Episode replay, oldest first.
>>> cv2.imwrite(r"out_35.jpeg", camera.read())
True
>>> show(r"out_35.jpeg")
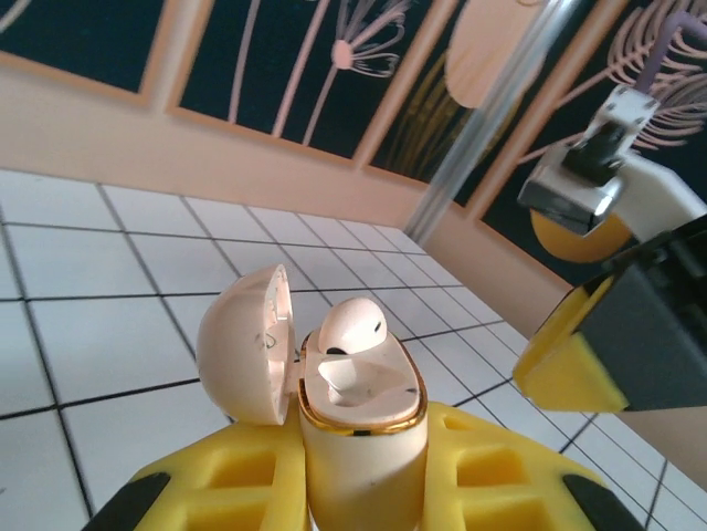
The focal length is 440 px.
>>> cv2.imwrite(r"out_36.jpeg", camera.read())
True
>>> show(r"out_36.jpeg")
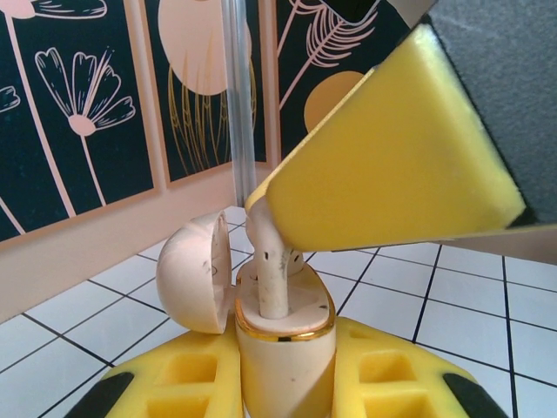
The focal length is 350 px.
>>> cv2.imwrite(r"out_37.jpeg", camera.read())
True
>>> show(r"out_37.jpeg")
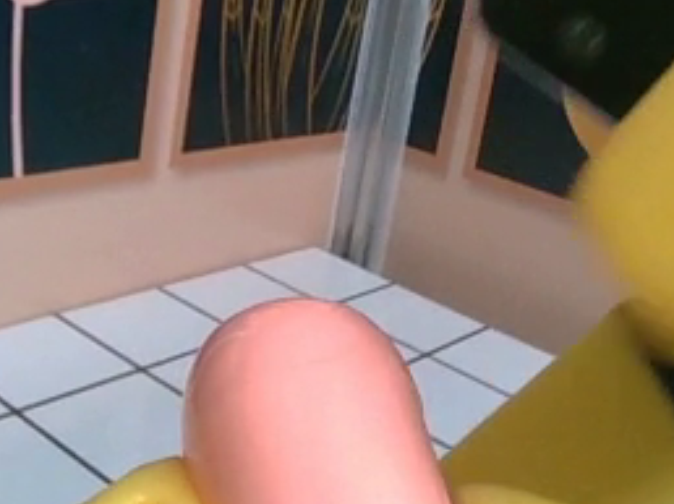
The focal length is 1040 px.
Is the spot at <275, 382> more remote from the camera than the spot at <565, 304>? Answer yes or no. no
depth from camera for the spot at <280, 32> roughly 85.4 centimetres
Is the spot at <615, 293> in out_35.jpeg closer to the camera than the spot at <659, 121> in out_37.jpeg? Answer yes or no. no
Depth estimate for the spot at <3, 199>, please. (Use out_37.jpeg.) roughly 69.7 centimetres
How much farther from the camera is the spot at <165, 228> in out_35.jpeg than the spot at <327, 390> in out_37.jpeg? 40.1 centimetres
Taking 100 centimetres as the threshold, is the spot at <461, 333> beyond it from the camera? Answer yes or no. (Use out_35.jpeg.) no
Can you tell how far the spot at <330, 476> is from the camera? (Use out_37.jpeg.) roughly 7.9 centimetres
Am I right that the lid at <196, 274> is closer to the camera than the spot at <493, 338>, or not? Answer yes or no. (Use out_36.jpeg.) yes
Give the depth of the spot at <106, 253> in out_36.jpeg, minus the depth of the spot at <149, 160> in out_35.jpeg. 8.0 centimetres
